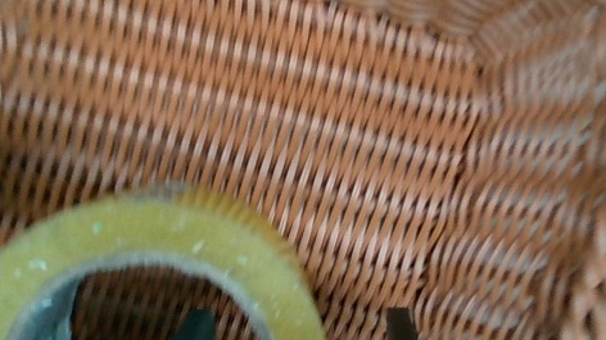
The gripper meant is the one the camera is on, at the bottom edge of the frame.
(1) Determine the lateral and vertical displacement of the end effector required to align it with the tape at <292, 291> in the gripper's frame. Reply in plain English.
Solution: Needs 0.001m left and 0.022m up to point at the tape at <292, 291>.
